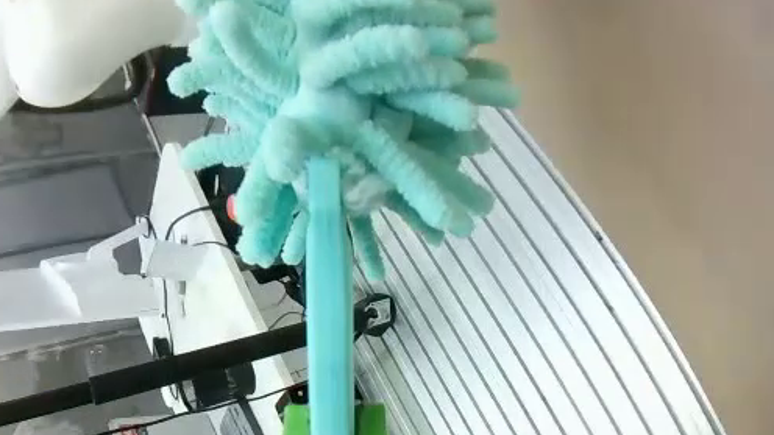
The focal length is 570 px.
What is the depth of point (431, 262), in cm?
61.8
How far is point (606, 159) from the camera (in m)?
0.285
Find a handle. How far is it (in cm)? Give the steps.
Location: (328, 359)
Edge pixels: (309, 406), (355, 405)
Span in pixels = √((355 − 309)² + (406 − 405)²) = 46 px
True span ≈ 1.0 cm
Depth = focal length × true span / span in pixels = 570 × 1.0 / 46 = 12.4 cm
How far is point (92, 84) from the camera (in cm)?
52.7
